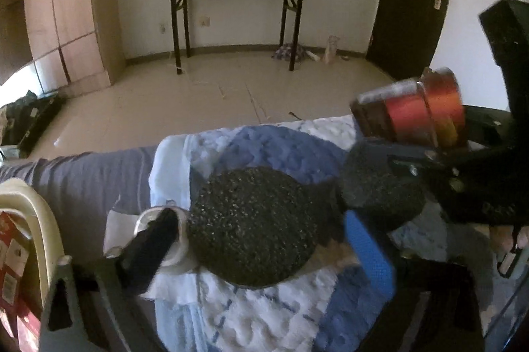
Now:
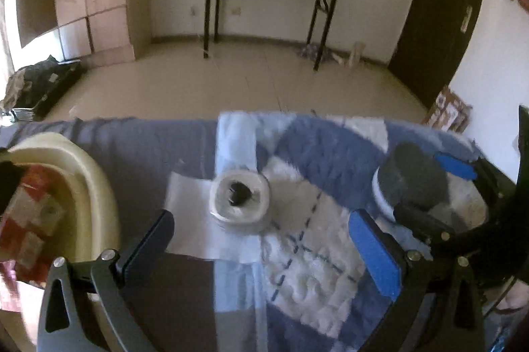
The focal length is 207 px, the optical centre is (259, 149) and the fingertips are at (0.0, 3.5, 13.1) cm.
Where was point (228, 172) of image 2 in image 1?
[150, 208]
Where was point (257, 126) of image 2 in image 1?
[194, 148]
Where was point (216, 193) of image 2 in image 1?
[136, 232]
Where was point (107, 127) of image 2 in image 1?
[62, 166]
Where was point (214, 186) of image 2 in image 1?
[137, 225]
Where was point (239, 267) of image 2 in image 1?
[176, 307]
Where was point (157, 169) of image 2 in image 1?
[99, 207]
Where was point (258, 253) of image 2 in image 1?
[194, 293]
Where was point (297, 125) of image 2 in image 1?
[240, 140]
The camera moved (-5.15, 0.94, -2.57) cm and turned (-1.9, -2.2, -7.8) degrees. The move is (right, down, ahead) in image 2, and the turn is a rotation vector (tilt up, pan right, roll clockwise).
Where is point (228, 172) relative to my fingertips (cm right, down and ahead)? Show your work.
In image 1: (150, 208)
Lens distortion: too large to triangulate
Depth ≈ 14.7 cm
Right of the camera = (x - centre x) · depth / focal length = (228 - 259) · 14.7 / 207 = -2.2 cm
Down from the camera = (y - centre y) · depth / focal length = (172 - 149) · 14.7 / 207 = 1.6 cm
From the fingertips = (right, down, depth) - fingertips = (-2.2, 1.6, 14.7) - (0.0, 3.5, 13.1) = (-2.2, -1.9, 1.6) cm
Between the fingers? no
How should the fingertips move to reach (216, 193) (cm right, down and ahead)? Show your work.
In image 1: (136, 232)
Lens distortion: too large to triangulate
Depth ≈ 13.7 cm
Right of the camera = (x - centre x) · depth / focal length = (216 - 259) · 13.7 / 207 = -2.8 cm
Down from the camera = (y - centre y) · depth / focal length = (193 - 149) · 13.7 / 207 = 2.9 cm
From the fingertips = (right, down, depth) - fingertips = (-2.8, 2.9, 13.7) - (0.0, 3.5, 13.1) = (-2.8, -0.6, 0.6) cm
Between the fingers? maybe
